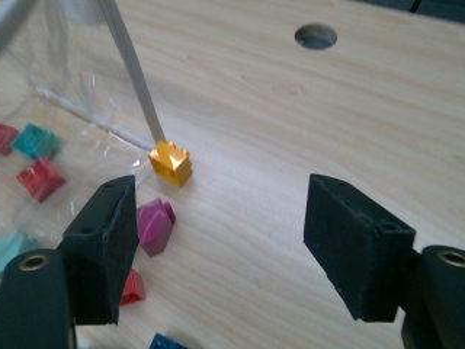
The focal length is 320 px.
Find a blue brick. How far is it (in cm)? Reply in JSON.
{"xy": [35, 143], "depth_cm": 32.0}
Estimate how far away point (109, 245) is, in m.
0.072
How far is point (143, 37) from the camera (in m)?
0.414
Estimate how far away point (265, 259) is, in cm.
25.5
